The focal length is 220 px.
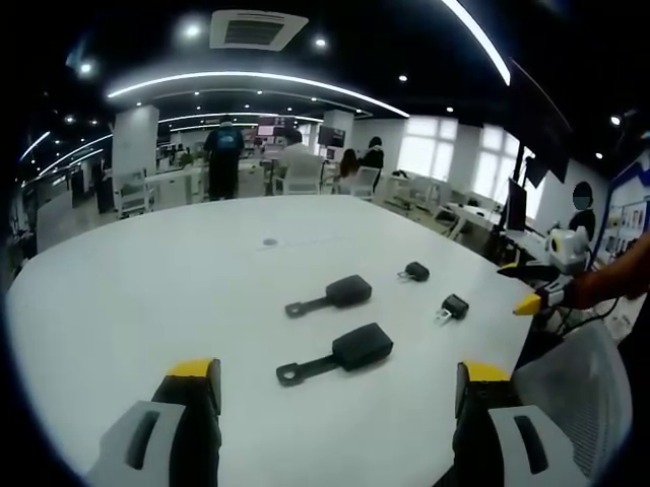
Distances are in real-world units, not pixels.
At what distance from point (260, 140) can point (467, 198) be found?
4.093m

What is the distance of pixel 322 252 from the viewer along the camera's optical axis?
0.548m

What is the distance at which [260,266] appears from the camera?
448 millimetres

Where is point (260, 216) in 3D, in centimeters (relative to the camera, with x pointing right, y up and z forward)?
(-27.4, 16.3, 74.4)

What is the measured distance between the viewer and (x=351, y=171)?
3429 mm

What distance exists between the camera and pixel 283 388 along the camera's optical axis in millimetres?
218

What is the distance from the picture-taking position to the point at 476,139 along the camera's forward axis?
10.818 ft

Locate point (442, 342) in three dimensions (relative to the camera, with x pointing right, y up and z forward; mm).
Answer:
(180, -137, 311)

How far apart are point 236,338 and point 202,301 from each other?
0.110m

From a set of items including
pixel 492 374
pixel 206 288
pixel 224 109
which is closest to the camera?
pixel 492 374

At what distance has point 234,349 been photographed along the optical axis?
0.253 meters

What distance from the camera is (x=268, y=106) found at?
14.732ft

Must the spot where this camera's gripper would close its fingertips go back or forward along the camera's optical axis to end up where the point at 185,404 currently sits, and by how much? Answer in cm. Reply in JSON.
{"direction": "back", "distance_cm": 6.2}

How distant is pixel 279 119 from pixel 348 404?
4360 mm

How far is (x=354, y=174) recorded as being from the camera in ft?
10.637

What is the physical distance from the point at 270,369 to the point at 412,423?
0.188 metres

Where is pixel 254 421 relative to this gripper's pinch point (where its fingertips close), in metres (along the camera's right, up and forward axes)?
(-0.090, -0.114, 0.055)

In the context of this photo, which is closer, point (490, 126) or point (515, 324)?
point (515, 324)

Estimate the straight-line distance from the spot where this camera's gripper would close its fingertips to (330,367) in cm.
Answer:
16.1

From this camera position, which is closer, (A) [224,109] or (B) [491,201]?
(B) [491,201]

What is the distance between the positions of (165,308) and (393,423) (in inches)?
15.31

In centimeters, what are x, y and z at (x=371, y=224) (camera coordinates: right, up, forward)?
(13.9, 14.0, 81.2)

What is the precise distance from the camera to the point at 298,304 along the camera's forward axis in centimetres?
34.9

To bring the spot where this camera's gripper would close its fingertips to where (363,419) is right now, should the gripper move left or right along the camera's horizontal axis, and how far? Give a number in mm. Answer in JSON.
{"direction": "right", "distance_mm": 28}

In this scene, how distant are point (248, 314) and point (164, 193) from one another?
2.905 m

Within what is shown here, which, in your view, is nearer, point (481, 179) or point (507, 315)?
point (507, 315)

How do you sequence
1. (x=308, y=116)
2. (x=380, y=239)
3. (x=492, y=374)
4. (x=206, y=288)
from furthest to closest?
(x=308, y=116), (x=380, y=239), (x=206, y=288), (x=492, y=374)
